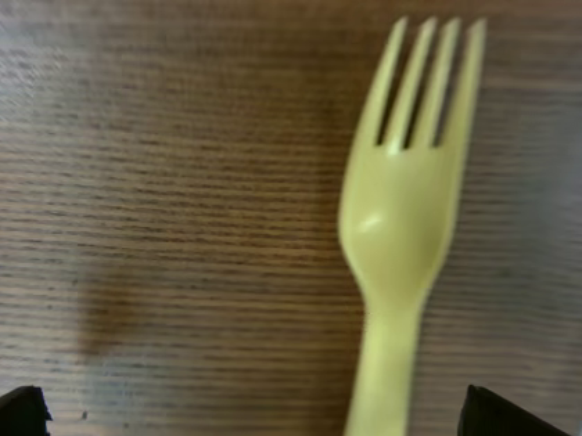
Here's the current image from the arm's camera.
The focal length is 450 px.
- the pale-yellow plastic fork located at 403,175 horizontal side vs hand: right
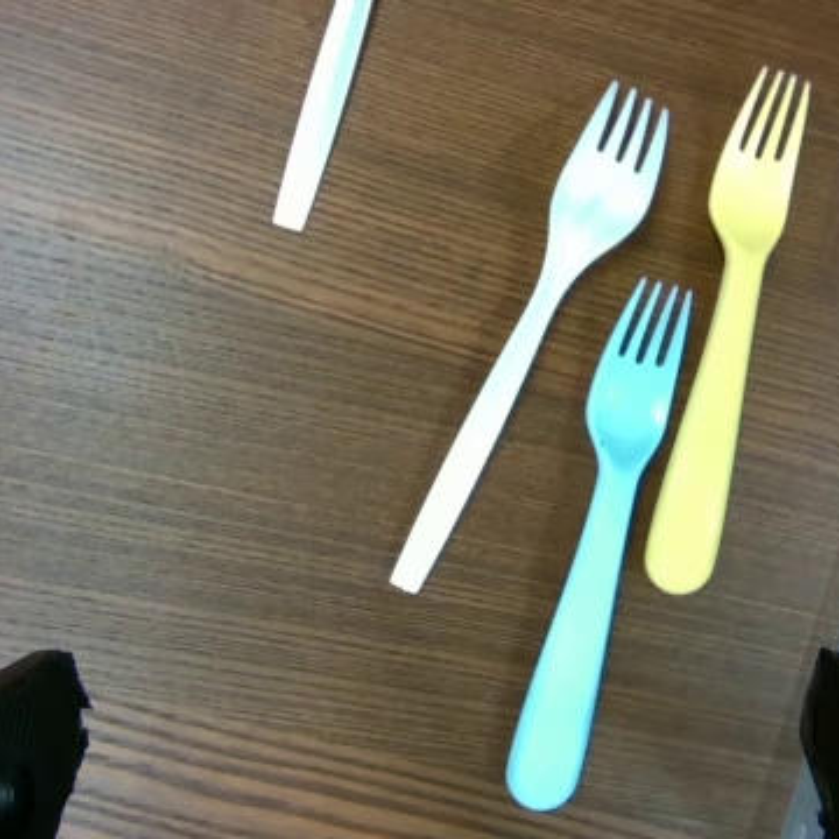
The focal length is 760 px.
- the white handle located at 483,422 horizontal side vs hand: right
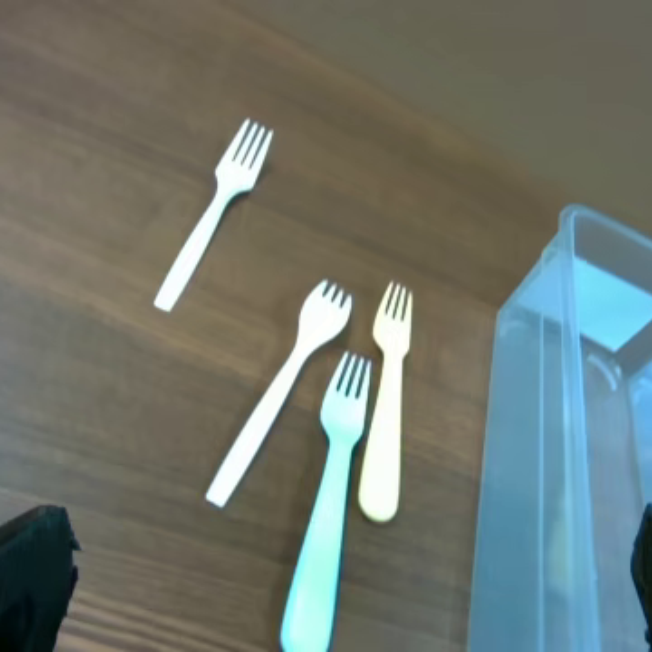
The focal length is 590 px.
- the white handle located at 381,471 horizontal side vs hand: right
